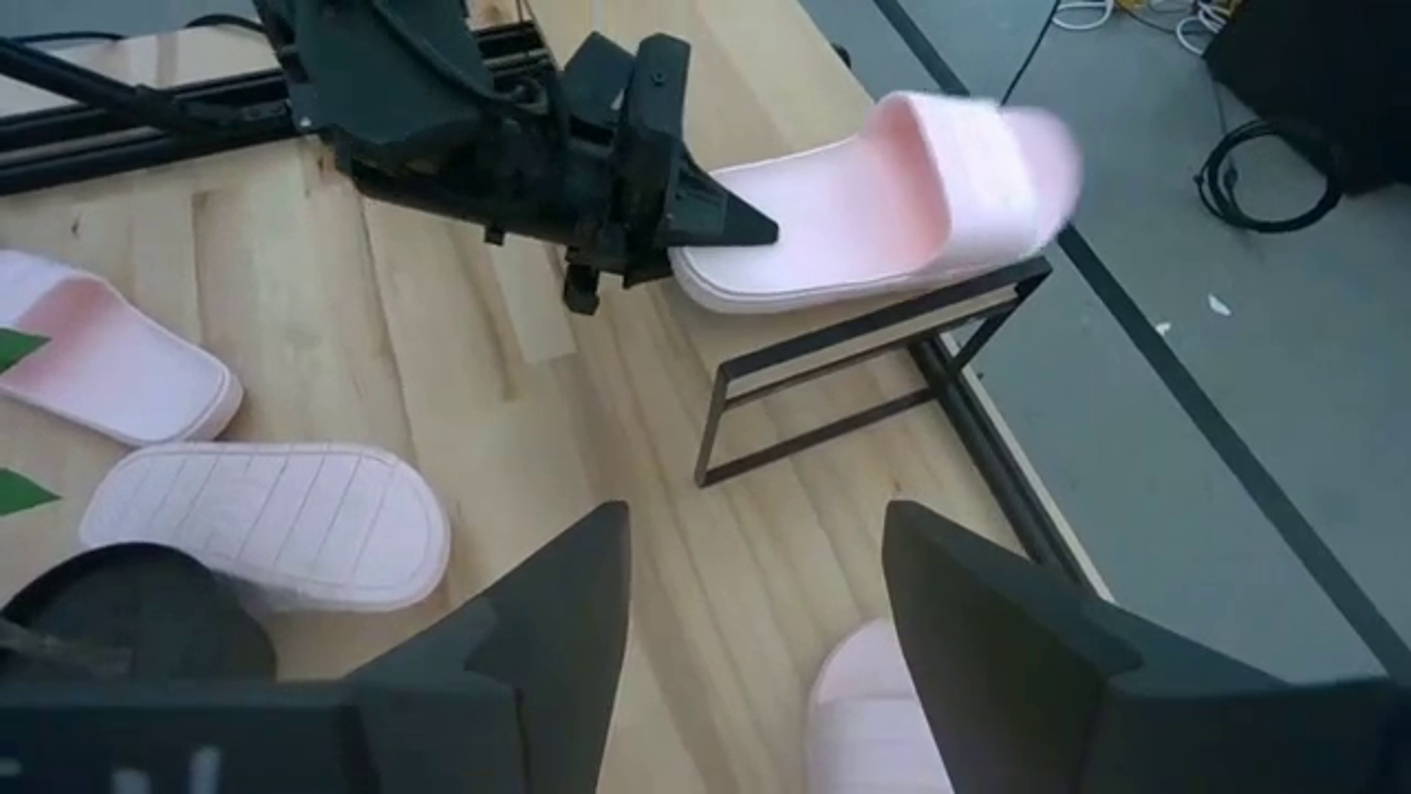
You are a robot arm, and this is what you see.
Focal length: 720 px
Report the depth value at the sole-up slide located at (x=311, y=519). 421 mm
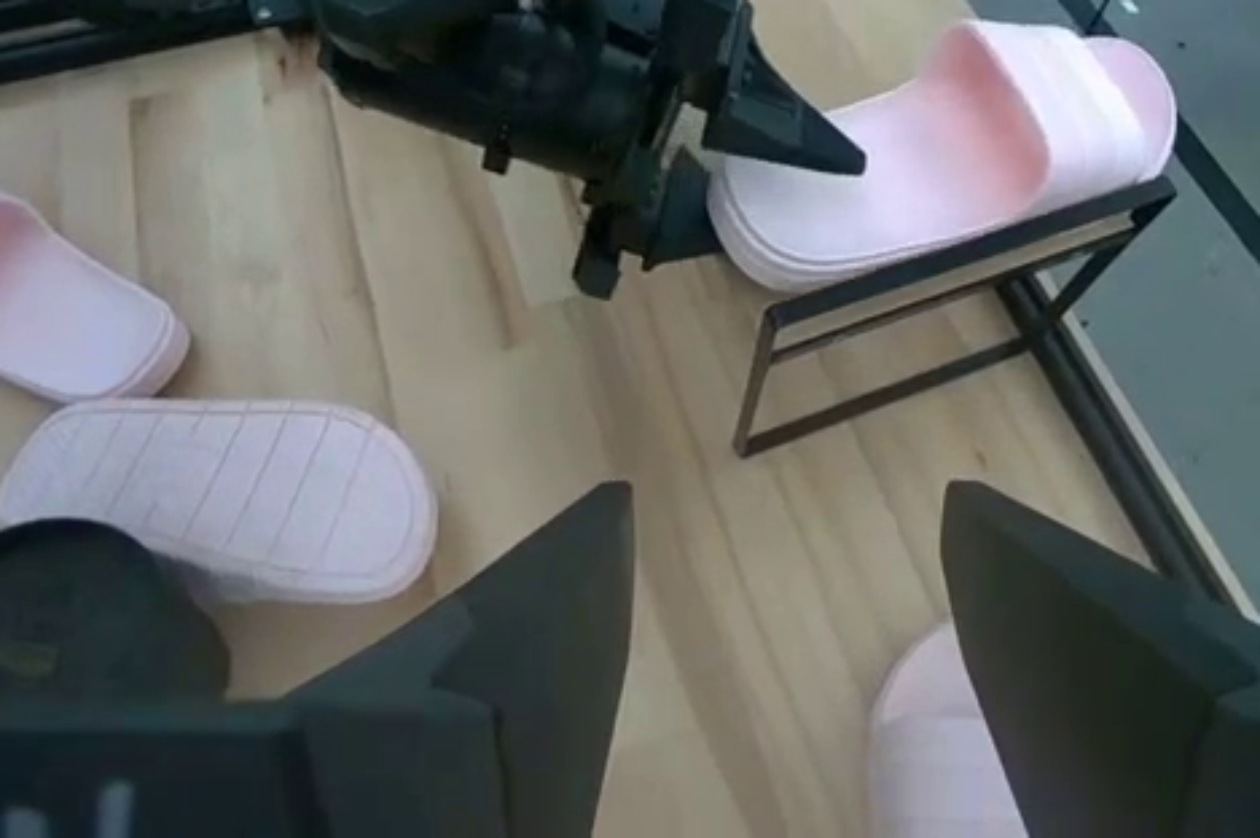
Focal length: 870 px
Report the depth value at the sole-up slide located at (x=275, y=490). 426 mm
